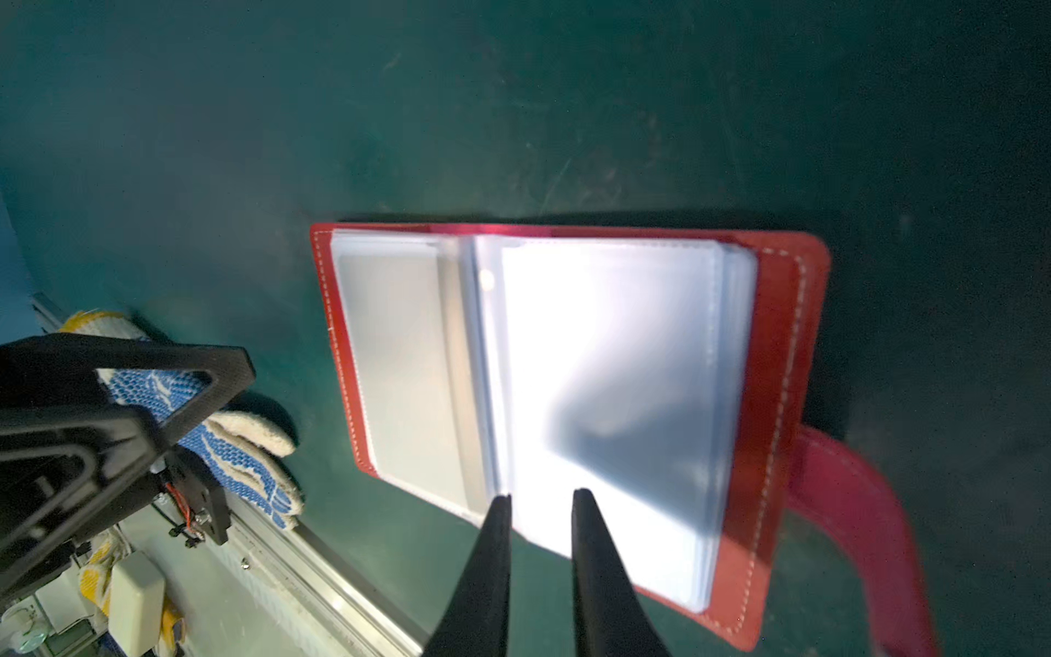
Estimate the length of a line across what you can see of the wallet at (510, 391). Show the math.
True size ≈ 15.3 cm
Endpoints: (334, 358), (791, 445)
Size in the image = √((791 - 334)² + (445 - 358)²) = 465 px
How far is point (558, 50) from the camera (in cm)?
8.8
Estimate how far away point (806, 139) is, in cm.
7.1
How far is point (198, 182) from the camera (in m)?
0.183
